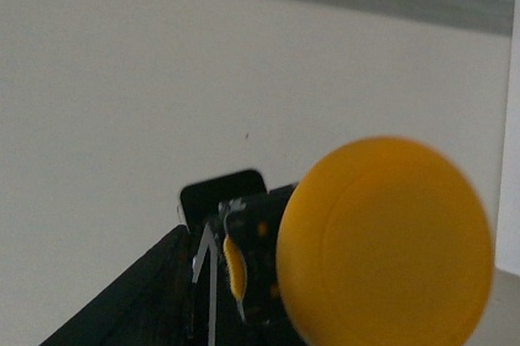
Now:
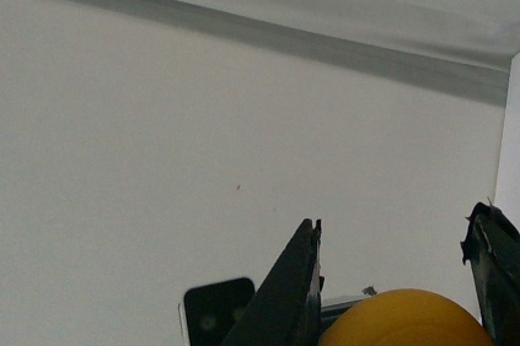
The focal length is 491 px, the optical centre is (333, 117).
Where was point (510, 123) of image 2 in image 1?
[518, 51]
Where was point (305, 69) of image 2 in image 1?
[305, 12]
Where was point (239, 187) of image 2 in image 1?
[248, 135]
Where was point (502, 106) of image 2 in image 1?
[508, 34]
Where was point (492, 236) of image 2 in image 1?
on the gripper
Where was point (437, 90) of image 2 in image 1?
[441, 23]
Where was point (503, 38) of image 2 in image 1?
out of view
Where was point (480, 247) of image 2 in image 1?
on the gripper
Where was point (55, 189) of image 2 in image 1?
[68, 150]
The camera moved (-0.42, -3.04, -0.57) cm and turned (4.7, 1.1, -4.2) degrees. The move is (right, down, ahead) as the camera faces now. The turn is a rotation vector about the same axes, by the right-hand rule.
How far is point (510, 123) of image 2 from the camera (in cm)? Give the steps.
In image 1: (518, 51)
Lens distortion: small
Corrected for the turn = (518, 51) rotated by (-4.7, -1.1, 4.2) degrees = (509, 105)
Shift in y = 105 − 123 = -18 px
Pixels from centre = 105 − 117 = -12 px
Depth = (focal length × move down − pixels from centre × move ahead) ÷ shift = (491 × (-3.04) − (-12) × (-0.57)) ÷ (-18) = (-1492.64 − 6.84) ÷ (-18) = -1499.48 ÷ (-18) = 83.3 cm
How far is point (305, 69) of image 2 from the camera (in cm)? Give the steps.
In image 1: (305, 12)
Lens distortion: small
Corrected for the turn = (305, 12) rotated by (-4.7, -1.1, 4.2) degrees = (302, 51)
Shift in y = 51 − 69 = -18 px
Pixels from centre = 51 − 117 = -66 px
Depth = (focal length × move down − pixels from centre × move ahead) ÷ shift = (491 × (-3.04) − (-66) × (-0.57)) ÷ (-18) = (-1492.64 − 37.62) ÷ (-18) = -1530.26 ÷ (-18) = 85.0 cm
